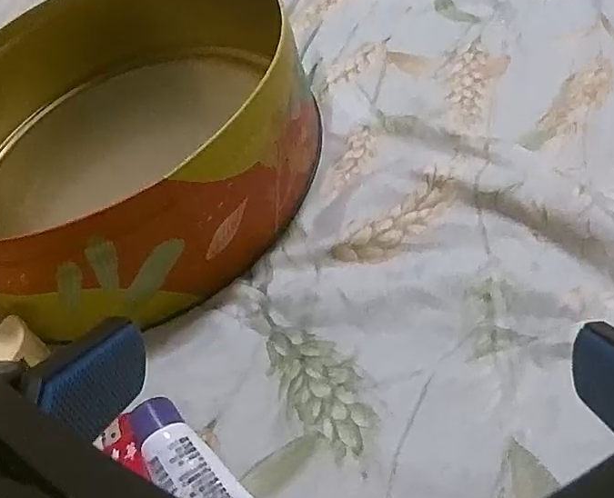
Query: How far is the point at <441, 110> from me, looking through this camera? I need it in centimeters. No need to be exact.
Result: About 38 centimeters.
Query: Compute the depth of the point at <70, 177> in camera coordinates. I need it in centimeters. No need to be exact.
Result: About 44 centimeters.
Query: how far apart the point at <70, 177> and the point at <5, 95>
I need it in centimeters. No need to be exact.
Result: About 10 centimeters.
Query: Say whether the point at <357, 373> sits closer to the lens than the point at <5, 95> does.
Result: Yes.
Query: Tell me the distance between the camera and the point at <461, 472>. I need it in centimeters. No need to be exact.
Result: About 25 centimeters.
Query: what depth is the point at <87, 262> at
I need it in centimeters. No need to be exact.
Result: About 30 centimeters.
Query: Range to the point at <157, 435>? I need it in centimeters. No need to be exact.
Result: About 27 centimeters.
